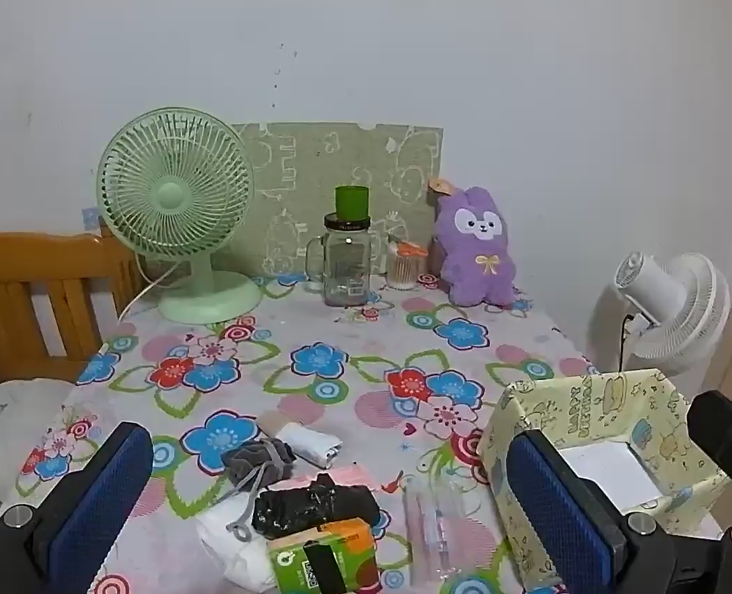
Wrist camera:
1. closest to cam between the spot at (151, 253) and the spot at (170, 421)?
The spot at (170, 421)
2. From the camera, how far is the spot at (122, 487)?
Roughly 8.3 centimeters
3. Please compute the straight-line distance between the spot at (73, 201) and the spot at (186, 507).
Roughly 65.3 centimeters
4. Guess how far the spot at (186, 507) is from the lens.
Roughly 31.8 centimeters
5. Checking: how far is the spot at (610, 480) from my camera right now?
Roughly 34.8 centimeters
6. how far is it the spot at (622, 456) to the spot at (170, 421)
Roughly 49.3 centimeters
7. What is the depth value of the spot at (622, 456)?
Roughly 37.6 centimeters
